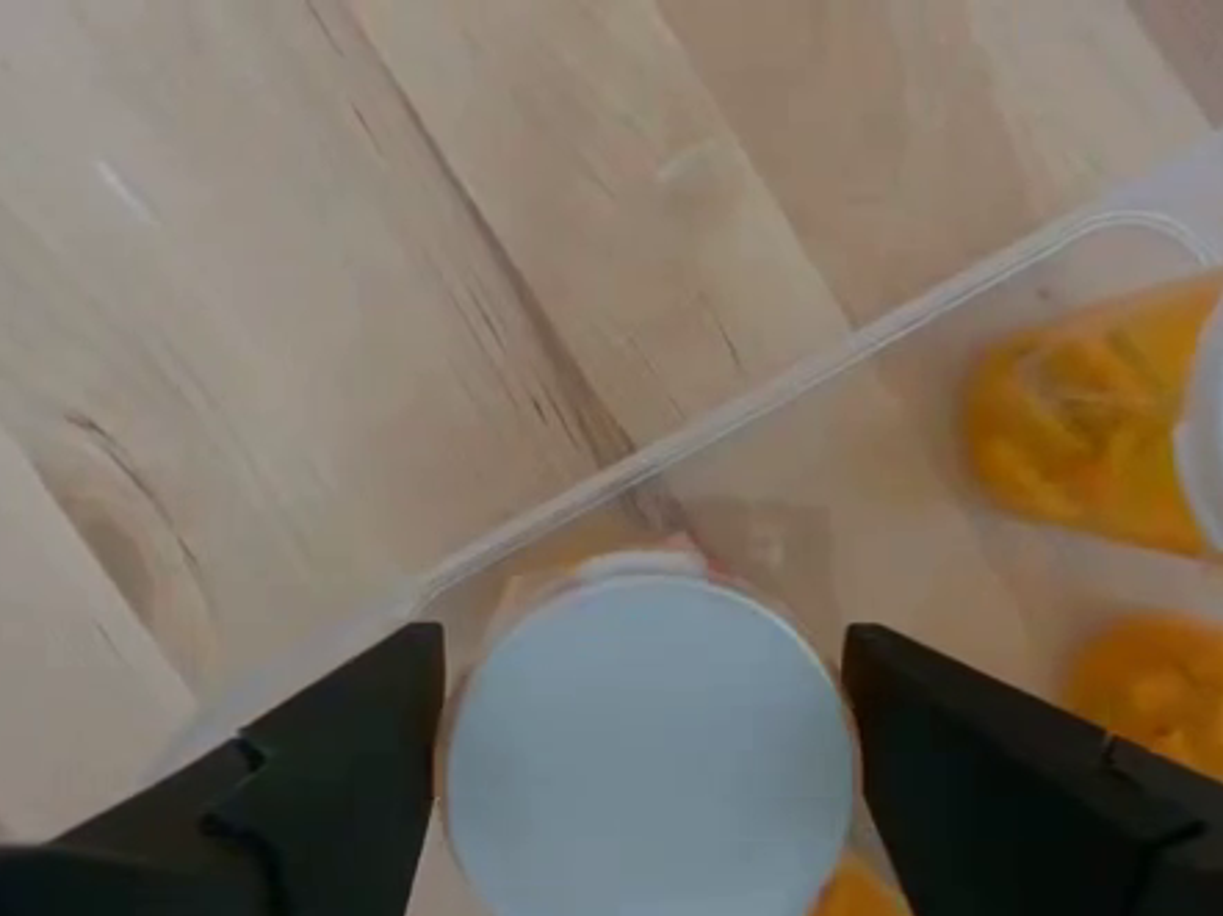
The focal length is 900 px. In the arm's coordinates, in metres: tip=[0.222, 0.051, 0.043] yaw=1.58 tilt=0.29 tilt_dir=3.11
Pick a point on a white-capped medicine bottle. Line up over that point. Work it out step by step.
White-capped medicine bottle: at (648, 767)
Spot straight below the gripper: (655, 654)
Gap right in the picture ≈ -0.003 m
Gap up in the picture ≈ -0.004 m
Picture right, in the arm's axes = (cos(yaw), sin(yaw)) = (cos(1.58), sin(1.58)) = (-0.009, 1.000)
Picture up, in the arm's axes = (-sin(yaw), cos(yaw)) = (-1.000, -0.009)
Move = gap right × picture right + gap up × picture up = -0.003 × (-0.009, 1.000) + (-0.004) × (-1.000, -0.009) = (0.004, -0.003) m
Target = tip + move = (0.222, 0.051) + (0.004, -0.003) = (0.226, 0.048) m
Length of the move = √(0.004² + (-0.003)²) = 0.005 m
Lined up before moving (within 0.02 m)? 0.005 < 0.02, so yes
